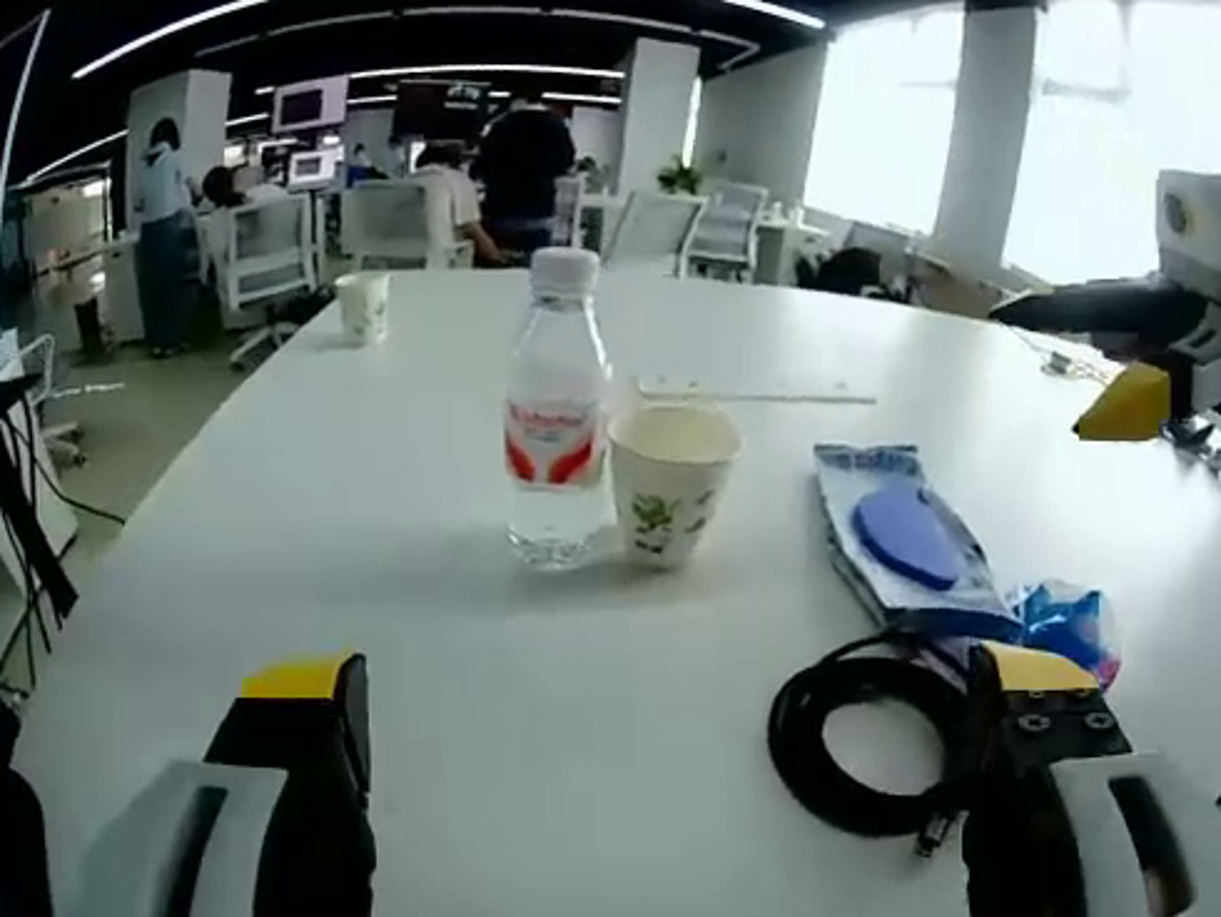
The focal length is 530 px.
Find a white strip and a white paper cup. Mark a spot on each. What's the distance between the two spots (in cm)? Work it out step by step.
White strip: at (786, 13), depth ≈ 321.3 cm
White paper cup: at (654, 462), depth ≈ 27.1 cm
Difference across the image ≈ 365.4 cm
Depth difference = 321.3 - 27.1 = 294.2 cm
Distance = sqrt(difference across the image^2 + depth difference^2) = sqrt(365.4^2 + 294.2^2) = 469.1 cm
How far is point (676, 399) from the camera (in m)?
0.535
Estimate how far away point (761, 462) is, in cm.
44.2
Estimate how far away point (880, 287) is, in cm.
251.1
